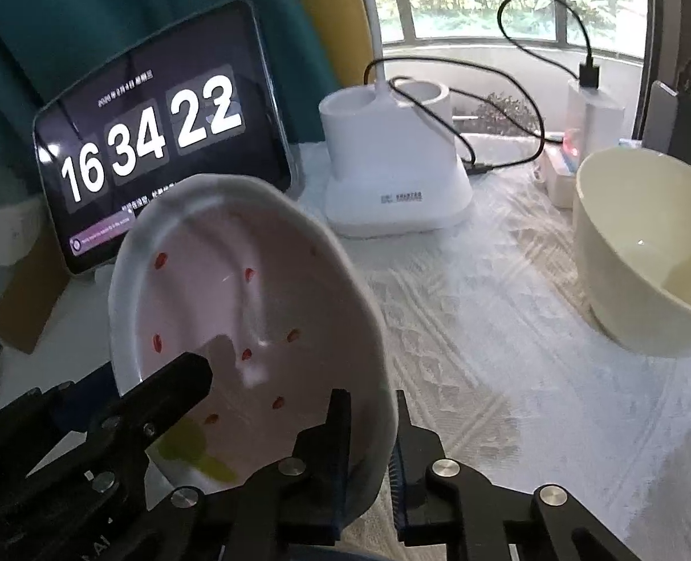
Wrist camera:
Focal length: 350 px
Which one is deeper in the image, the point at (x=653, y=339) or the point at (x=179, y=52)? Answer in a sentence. The point at (x=179, y=52) is the more distant one.
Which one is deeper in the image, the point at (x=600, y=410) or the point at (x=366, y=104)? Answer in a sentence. The point at (x=366, y=104) is the more distant one.
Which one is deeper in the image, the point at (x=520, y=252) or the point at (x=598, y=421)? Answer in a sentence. The point at (x=520, y=252) is the more distant one.
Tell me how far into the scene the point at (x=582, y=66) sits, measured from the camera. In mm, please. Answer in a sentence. It's 156mm away.
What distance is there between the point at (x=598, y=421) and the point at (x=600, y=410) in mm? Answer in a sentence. They're about 6mm apart.
